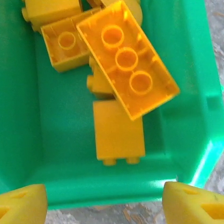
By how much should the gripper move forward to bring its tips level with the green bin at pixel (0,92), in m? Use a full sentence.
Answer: The along-axis distance from the fingertips to the green bin at pixel (0,92) works out to 0.041 m.
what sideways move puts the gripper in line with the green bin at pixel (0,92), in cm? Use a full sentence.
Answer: The horizontal offset in the image from the tool tip to the green bin at pixel (0,92) is 5.8 cm left.
